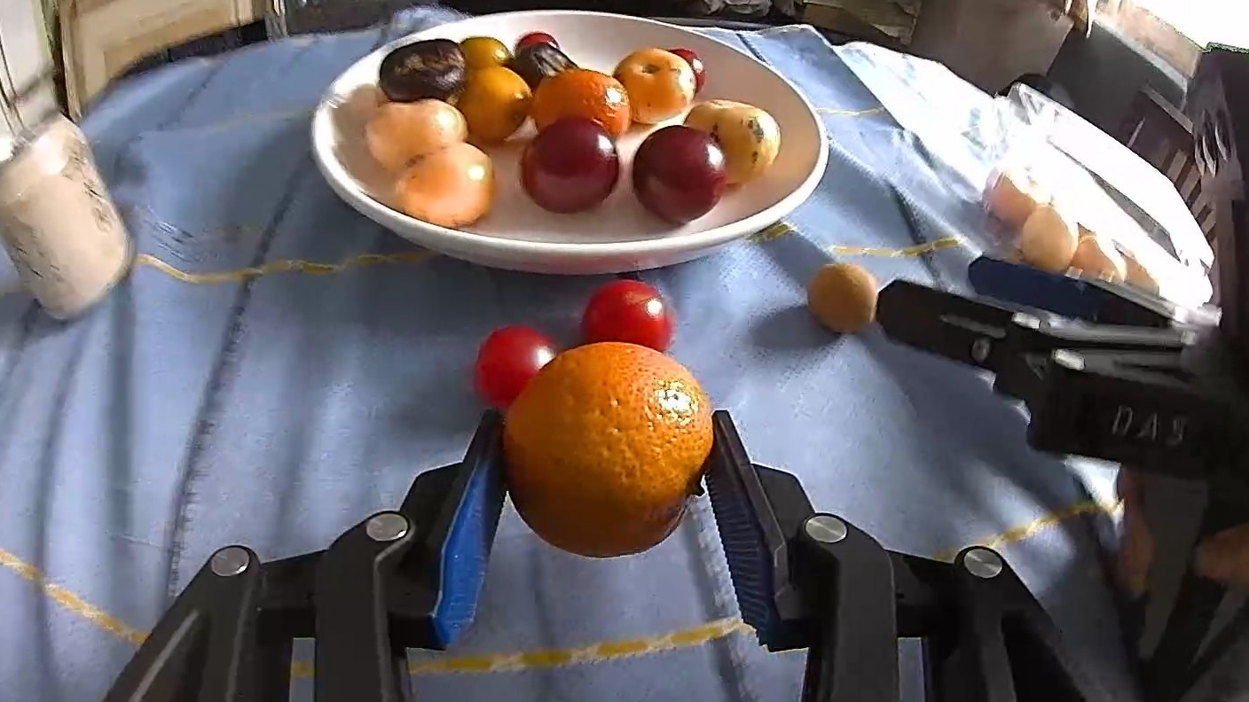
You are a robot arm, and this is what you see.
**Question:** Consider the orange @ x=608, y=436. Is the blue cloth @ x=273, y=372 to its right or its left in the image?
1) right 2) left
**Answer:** 2

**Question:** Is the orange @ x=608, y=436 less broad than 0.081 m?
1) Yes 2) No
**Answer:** 1

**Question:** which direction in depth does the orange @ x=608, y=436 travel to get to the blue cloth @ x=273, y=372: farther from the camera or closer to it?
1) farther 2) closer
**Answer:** 1

